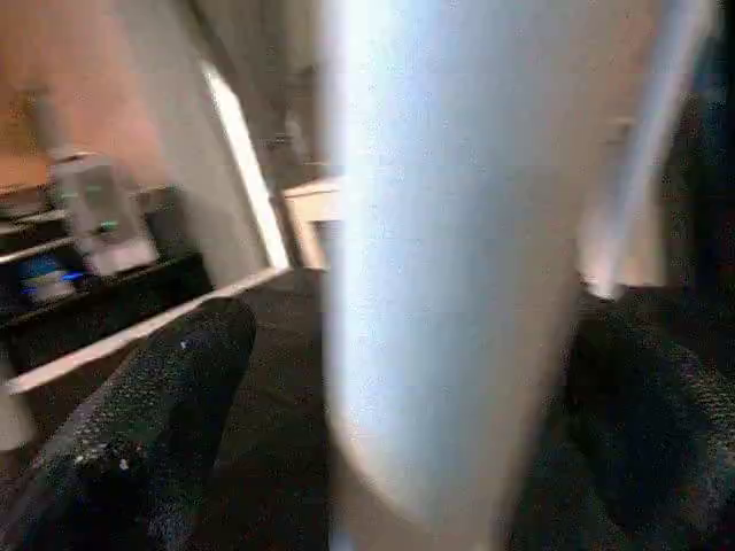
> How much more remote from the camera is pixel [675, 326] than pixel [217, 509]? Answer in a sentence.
Pixel [675, 326] is 7.7 cm farther back.
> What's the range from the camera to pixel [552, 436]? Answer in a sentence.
The depth is 32.4 cm.
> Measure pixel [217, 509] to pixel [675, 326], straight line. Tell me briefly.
roughly 43.5 cm
